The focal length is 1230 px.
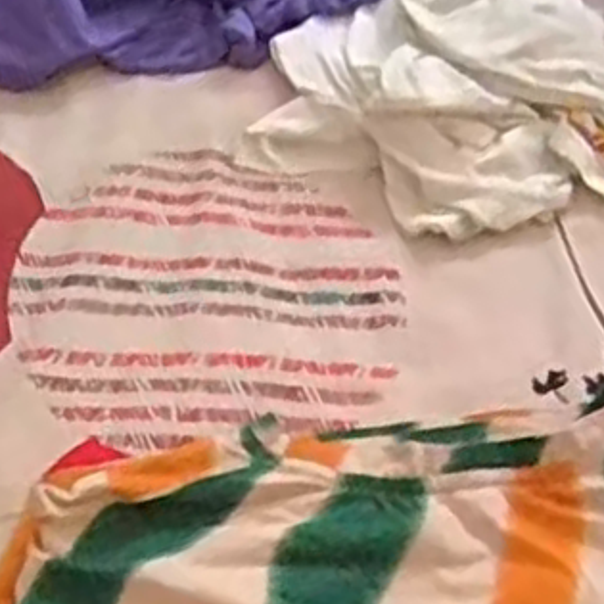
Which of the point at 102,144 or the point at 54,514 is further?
the point at 102,144

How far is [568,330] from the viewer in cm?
69.8

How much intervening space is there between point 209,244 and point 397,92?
0.15 meters

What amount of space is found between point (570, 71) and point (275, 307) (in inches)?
9.71

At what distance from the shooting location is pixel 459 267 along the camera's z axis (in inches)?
28.55

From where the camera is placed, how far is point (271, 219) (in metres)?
0.75

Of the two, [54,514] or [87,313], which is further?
[87,313]

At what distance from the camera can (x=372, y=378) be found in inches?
26.29

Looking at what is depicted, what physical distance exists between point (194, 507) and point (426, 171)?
27.4 cm

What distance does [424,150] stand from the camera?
761 mm

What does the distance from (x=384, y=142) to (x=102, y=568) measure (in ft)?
1.08

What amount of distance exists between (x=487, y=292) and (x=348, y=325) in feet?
0.28

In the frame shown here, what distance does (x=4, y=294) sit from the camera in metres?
0.69

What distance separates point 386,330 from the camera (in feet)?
2.27

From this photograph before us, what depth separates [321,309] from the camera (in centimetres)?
70.0

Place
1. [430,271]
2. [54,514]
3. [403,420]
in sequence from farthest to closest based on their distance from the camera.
1. [430,271]
2. [403,420]
3. [54,514]

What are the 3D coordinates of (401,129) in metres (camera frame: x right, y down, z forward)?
(0.060, -0.105, 0.761)

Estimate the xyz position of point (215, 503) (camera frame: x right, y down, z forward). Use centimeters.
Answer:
(-4.2, 9.8, 59.4)

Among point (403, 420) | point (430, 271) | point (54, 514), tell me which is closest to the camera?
point (54, 514)

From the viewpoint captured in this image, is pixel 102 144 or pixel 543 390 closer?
pixel 543 390

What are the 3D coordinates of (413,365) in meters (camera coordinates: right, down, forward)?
(0.060, 0.035, 0.679)

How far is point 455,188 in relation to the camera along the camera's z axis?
74.2 centimetres

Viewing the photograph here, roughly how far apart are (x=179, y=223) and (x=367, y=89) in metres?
0.15
